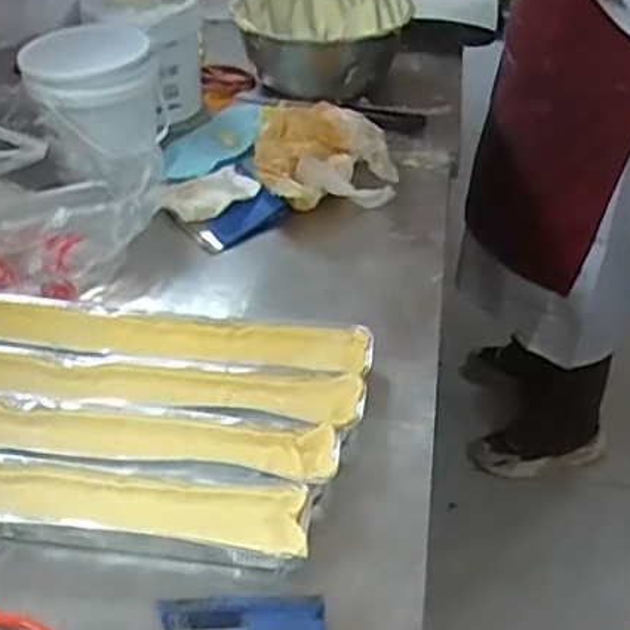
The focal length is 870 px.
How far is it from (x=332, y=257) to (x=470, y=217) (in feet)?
2.269

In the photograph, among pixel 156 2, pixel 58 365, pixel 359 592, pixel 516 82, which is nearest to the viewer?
pixel 359 592

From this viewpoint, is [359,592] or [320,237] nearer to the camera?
[359,592]

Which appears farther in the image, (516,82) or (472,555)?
(472,555)

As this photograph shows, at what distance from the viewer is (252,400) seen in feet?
2.670

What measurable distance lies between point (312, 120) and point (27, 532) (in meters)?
0.669

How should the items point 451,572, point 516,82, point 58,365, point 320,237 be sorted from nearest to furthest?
point 58,365, point 320,237, point 516,82, point 451,572

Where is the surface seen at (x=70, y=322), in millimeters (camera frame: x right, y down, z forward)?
(-249, 8, 884)

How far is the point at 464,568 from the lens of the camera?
151.7cm

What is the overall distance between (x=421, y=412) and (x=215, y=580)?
0.243 meters

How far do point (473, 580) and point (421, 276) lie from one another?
74.8cm

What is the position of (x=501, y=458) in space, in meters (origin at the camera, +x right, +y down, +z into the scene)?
(0.378, 0.291, 1.743)

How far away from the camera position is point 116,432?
30.40 inches

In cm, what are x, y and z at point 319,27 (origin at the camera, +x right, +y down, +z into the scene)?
(0.7, -47.1, 141.9)

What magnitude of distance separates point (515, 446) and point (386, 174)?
81.2 cm

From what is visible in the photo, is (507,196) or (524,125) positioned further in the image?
(507,196)

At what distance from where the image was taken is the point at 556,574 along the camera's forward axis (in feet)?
4.937

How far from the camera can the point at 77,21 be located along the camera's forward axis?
117.8cm

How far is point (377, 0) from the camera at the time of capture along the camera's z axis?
1387 millimetres

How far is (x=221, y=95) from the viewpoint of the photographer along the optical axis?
1.310 m

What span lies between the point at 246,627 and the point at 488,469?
1.233 m

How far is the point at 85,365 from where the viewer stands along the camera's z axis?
82.0 centimetres

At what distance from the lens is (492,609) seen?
4.958ft
